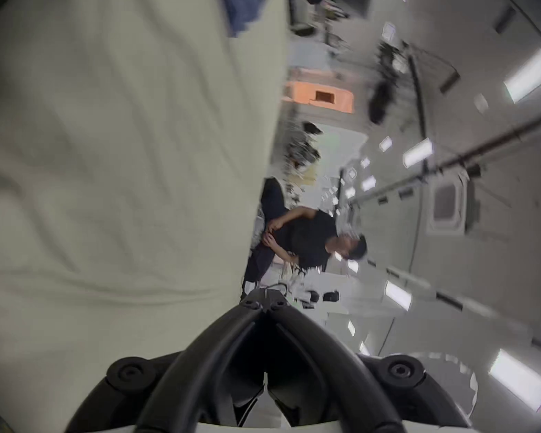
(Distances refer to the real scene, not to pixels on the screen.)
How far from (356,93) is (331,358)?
851.8 centimetres

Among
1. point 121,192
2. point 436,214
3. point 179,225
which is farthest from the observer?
point 436,214

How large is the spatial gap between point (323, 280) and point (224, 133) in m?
6.089

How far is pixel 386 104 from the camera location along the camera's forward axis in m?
5.387

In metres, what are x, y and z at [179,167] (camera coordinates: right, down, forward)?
(-0.137, -0.072, 0.267)

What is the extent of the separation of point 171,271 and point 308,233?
4.452ft

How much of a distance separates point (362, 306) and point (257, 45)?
7.059m

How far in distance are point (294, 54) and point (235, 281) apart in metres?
2.984

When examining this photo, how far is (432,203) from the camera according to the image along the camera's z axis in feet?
9.364

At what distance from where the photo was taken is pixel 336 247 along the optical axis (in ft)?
4.863

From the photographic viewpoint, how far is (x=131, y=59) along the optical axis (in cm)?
11.2

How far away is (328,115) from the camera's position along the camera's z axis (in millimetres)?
6421

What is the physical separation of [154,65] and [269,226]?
134.4 centimetres

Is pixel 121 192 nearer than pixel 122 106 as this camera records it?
No

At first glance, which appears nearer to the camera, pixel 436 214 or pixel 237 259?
pixel 237 259

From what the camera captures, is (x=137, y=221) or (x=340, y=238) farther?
(x=340, y=238)

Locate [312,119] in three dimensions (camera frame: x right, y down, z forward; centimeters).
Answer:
(153.4, -350.4, 644.7)

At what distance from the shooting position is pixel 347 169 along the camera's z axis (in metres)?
7.701

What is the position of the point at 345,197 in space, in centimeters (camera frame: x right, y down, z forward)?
(308.3, -77.0, 761.7)

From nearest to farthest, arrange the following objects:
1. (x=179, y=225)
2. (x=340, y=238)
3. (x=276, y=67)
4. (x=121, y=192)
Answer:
(x=121, y=192)
(x=179, y=225)
(x=276, y=67)
(x=340, y=238)

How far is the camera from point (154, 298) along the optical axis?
260 mm

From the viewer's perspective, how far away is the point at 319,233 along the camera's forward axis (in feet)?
5.146

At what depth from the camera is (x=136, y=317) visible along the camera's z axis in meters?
0.215
